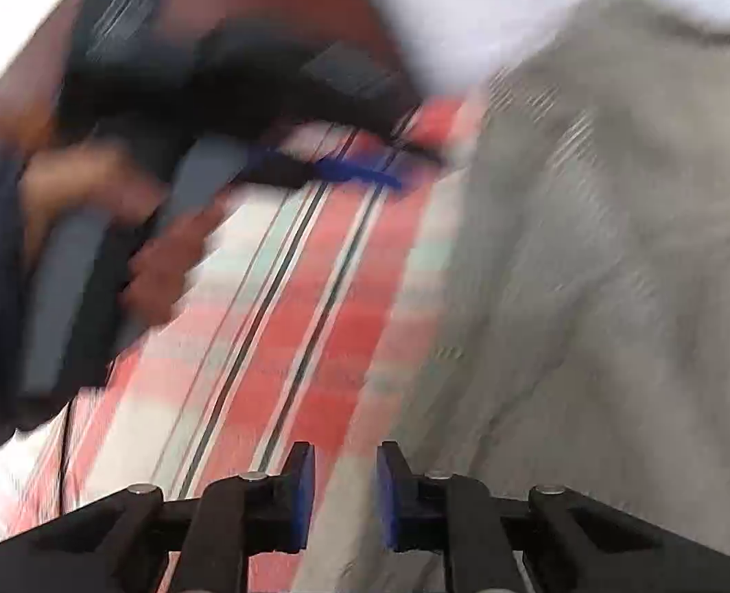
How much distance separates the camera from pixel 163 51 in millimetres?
171

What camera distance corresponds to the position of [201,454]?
0.921ft

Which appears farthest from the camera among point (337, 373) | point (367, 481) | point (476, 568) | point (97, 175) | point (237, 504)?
point (337, 373)

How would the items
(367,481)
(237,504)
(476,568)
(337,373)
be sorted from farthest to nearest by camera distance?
(337,373) > (367,481) > (237,504) > (476,568)

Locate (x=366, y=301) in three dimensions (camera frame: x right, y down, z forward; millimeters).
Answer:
(1, 3, 295)

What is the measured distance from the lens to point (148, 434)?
31.6 cm

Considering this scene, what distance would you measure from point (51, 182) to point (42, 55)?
49.0 cm

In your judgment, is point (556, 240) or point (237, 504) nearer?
point (237, 504)

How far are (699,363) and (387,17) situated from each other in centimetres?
29.0

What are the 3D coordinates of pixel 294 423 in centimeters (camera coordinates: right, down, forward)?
(-3.6, 6.6, 26.3)

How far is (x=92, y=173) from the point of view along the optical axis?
17.2 cm

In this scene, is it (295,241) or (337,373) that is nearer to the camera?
(337,373)

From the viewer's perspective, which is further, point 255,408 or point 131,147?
point 255,408

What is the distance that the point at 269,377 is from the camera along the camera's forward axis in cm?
29.4

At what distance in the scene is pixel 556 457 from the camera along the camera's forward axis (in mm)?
183

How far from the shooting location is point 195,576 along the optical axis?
59mm

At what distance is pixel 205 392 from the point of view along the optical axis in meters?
0.31

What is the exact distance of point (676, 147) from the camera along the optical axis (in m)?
0.23

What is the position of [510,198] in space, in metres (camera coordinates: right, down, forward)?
(0.077, -0.053, 0.267)

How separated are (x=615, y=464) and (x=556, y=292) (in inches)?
3.35

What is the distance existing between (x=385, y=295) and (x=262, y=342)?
3.30 inches

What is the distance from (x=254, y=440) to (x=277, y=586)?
8.5 centimetres

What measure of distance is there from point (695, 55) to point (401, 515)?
30.4 centimetres
